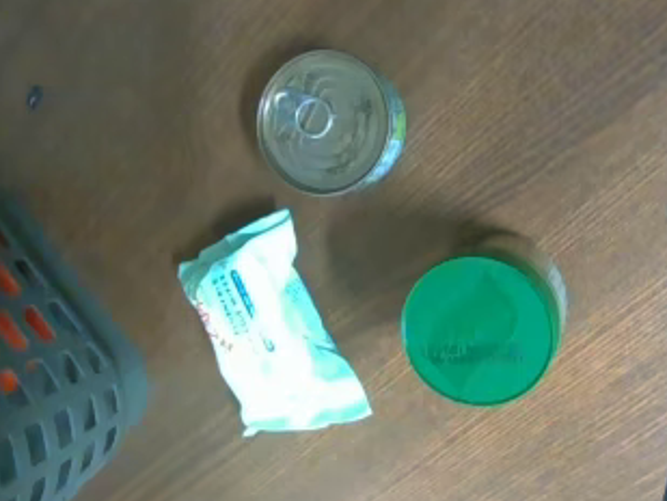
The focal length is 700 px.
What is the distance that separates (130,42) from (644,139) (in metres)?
0.31

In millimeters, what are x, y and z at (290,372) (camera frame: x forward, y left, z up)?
(385, 24, -66)

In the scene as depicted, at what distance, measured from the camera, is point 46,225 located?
48.3 cm

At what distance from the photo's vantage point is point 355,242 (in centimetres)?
40.3

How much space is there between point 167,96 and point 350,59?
138mm

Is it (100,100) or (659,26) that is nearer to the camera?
(659,26)

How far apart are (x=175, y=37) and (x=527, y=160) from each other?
225 millimetres

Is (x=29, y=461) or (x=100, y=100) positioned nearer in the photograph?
(x=29, y=461)

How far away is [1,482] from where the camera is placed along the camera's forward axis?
0.33m

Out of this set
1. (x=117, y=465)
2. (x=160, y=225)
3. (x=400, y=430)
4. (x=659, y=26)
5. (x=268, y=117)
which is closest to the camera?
(x=659, y=26)

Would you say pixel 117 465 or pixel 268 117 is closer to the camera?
pixel 268 117

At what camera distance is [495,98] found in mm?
365

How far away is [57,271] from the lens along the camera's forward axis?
1.536ft

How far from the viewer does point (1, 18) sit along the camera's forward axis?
47.5cm

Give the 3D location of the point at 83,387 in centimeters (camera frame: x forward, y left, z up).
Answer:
(40.5, 14.5, -7.9)

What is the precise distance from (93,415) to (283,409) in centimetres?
11.3

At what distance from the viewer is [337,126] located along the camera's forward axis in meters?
0.36

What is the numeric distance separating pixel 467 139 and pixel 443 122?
1.6cm

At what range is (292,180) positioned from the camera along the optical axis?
378 millimetres

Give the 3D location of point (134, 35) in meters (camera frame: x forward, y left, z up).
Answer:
(0.438, 0.127, 0.137)

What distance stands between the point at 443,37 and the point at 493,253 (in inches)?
5.11

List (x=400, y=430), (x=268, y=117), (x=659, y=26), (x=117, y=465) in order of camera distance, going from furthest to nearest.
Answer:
(x=117, y=465) → (x=400, y=430) → (x=268, y=117) → (x=659, y=26)

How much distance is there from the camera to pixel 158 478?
47.7 centimetres
